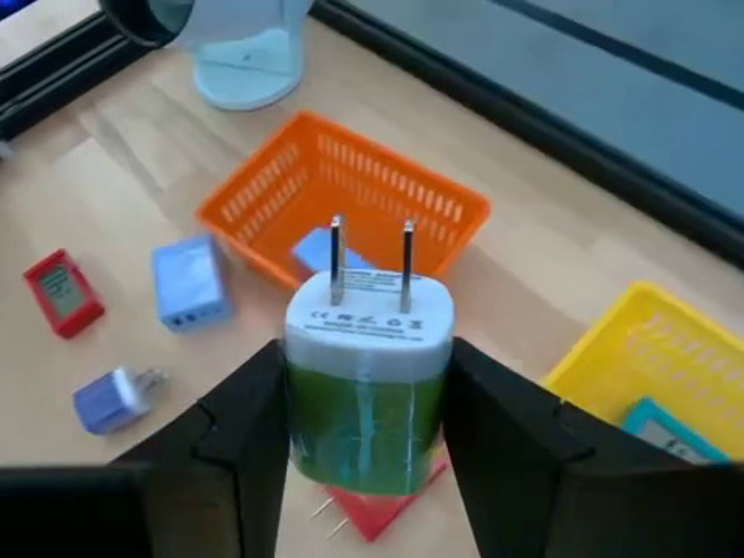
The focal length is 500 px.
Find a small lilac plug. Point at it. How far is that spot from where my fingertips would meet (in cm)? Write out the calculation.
Where the fingertips would meet: at (370, 361), depth: about 10.9 cm
Small lilac plug: at (115, 397), depth: about 30.0 cm
Ahead = object depth - fingertip depth = 30.0 - 10.9 = 19.1 cm
Right of the fingertips: about -13.4 cm
Down from the fingertips: about 5.4 cm
Distance = sqrt(ahead^2 + right^2 + down^2) = sqrt(19.1^2 + (-13.4)^2 + 5.4^2) = 23.9 cm
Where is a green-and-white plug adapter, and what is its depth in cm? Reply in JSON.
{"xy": [366, 380], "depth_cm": 8.6}
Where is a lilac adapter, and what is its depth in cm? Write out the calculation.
Pixel: (186, 282)
Edge pixels: (178, 243), (199, 325)
Size in pixels = sqrt((199 - 178)^2 + (325 - 243)^2) = 85 px
Physical size: about 5.9 cm
Distance from the camera = focal length * physical size / size in pixels = 500 * 5.9 / 85 = 34.7 cm
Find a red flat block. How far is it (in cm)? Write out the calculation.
Pixel: (65, 292)
Edge pixels: (40, 309), (86, 279)
Size in pixels = sqrt((86 - 40)^2 + (309 - 279)^2) = 55 px
Physical size: about 3.7 cm
Distance from the camera = focal length * physical size / size in pixels = 500 * 3.7 / 55 = 33.6 cm
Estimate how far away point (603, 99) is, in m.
1.503
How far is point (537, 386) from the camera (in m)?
0.079
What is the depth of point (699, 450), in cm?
25.8
